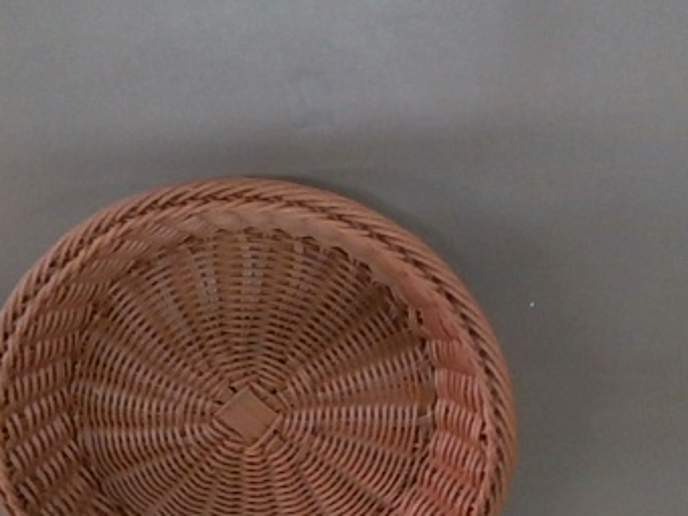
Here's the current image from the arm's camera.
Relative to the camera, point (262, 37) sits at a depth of 435 mm.
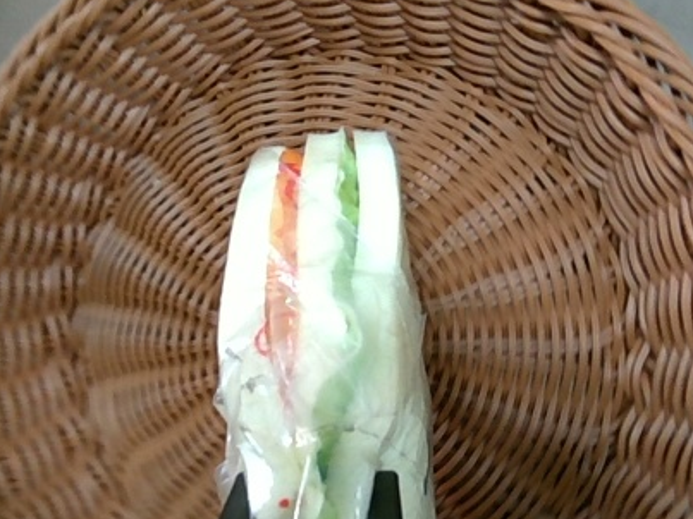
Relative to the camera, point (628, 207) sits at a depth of 217 mm.
